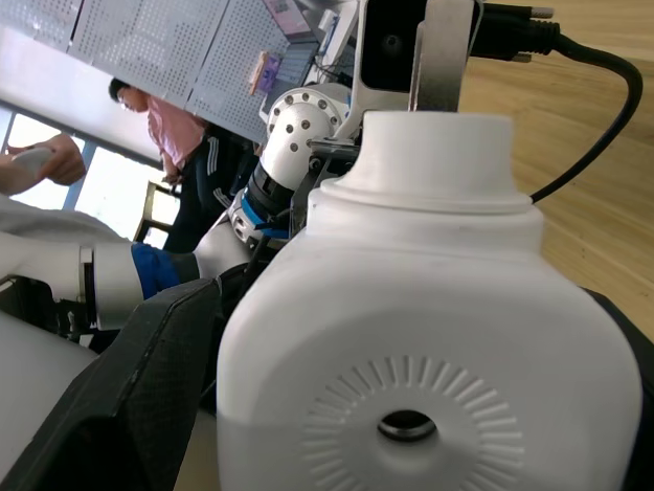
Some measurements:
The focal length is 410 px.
**Tell me the distance from the camera to pixel (x=270, y=57).**
134.7 cm

**Tell me the distance from the viewpoint to pixel (x=302, y=53).**
118.2 cm

**please estimate depth for pixel (x=355, y=451)**
6.3 cm

**please estimate depth for pixel (x=115, y=41)**
125.9 cm

**What distance is pixel (x=181, y=262) from the camera at?**
31.6 cm

**Is pixel (x=591, y=186) or pixel (x=634, y=74) the nearer one?**
pixel (x=634, y=74)

